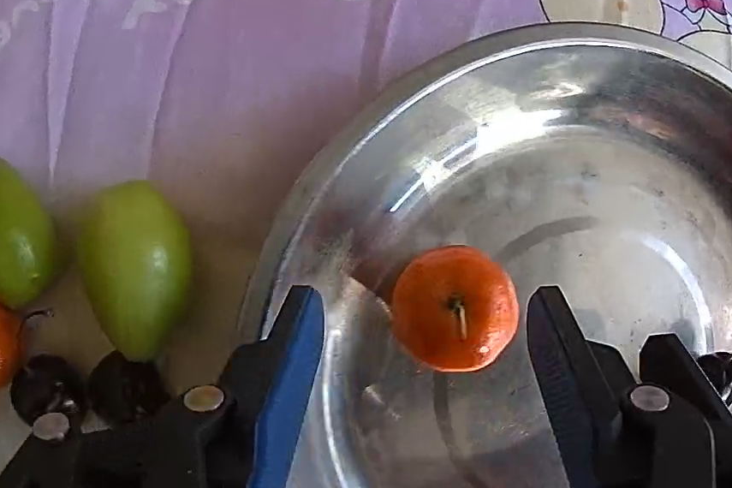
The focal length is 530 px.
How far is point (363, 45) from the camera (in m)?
0.179
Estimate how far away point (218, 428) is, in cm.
7.2
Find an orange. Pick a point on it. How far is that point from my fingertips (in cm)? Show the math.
Where the fingertips would meet: at (420, 302), depth: about 13.1 cm
Orange: at (455, 305), depth: about 14.0 cm
Ahead = object depth - fingertip depth = 14.0 - 13.1 = 0.9 cm
Right of the fingertips: about 0.9 cm
Down from the fingertips: about 0.3 cm
Straight-line distance = sqrt(ahead^2 + right^2 + down^2) = sqrt(0.9^2 + 0.9^2 + 0.3^2) = 1.3 cm
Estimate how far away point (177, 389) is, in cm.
14.6
